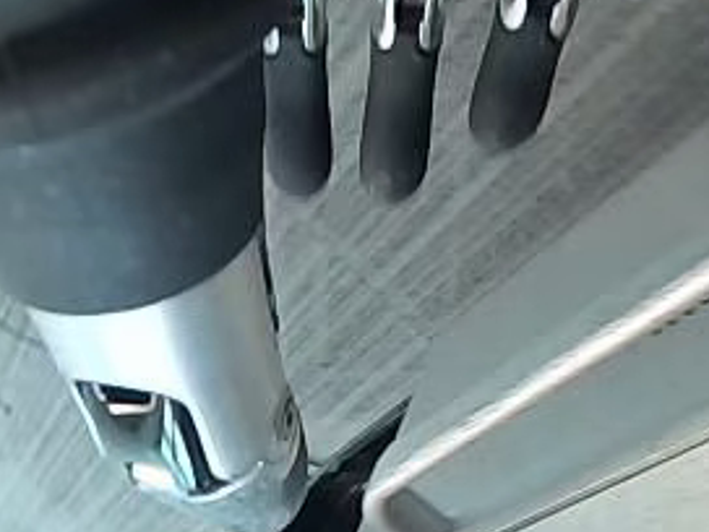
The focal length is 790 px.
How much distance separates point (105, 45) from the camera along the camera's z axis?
4.9 cm

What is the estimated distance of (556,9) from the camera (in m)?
0.180

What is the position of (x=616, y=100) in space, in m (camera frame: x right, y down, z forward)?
(0.202, -0.129, 0.644)

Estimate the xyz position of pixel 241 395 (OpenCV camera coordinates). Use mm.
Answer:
(-12, 14, 84)

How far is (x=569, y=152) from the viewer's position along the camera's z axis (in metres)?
0.675

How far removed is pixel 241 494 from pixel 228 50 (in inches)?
2.37

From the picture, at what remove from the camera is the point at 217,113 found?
0.190ft

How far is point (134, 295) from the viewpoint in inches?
2.67

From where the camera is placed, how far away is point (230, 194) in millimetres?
65

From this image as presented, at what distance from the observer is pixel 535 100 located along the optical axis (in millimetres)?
202

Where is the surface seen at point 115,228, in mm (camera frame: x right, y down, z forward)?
(-19, -3, 61)

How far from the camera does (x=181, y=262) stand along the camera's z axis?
0.221 ft

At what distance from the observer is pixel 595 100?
2.133 ft
